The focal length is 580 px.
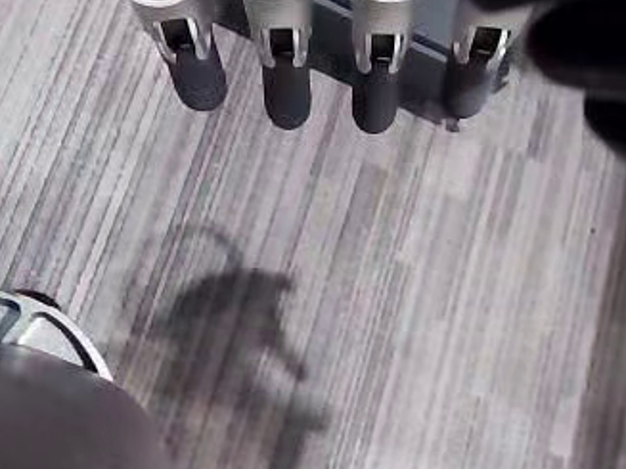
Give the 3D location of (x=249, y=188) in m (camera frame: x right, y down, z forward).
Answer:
(-0.064, -0.047, 0.605)

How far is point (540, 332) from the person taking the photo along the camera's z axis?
653 millimetres

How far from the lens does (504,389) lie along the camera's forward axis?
63.6cm

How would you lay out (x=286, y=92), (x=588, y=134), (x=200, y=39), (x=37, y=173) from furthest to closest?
(x=588, y=134)
(x=37, y=173)
(x=286, y=92)
(x=200, y=39)

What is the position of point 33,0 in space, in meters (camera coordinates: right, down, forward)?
(-0.262, -0.220, 0.578)

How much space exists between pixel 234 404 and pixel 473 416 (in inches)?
10.29

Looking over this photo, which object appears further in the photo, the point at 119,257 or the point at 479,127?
the point at 479,127

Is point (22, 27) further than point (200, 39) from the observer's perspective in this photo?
Yes

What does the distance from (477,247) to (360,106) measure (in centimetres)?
51.2

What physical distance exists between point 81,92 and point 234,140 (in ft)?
0.488

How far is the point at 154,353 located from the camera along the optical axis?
1.859 feet

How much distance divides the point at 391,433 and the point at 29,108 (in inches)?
18.86

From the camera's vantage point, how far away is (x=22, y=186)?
0.558m

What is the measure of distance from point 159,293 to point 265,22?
467 mm

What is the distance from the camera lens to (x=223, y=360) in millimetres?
579

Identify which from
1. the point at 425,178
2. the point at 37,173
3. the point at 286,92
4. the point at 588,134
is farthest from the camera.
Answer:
the point at 588,134

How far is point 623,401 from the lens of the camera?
0.668m

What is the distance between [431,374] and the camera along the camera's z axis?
24.43 inches

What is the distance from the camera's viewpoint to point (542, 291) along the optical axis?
659 mm

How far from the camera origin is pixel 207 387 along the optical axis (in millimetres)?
574

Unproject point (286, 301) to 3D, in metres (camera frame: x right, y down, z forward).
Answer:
(-0.027, 0.069, 0.598)

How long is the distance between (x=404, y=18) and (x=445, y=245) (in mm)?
525

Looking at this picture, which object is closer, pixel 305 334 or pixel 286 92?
pixel 286 92
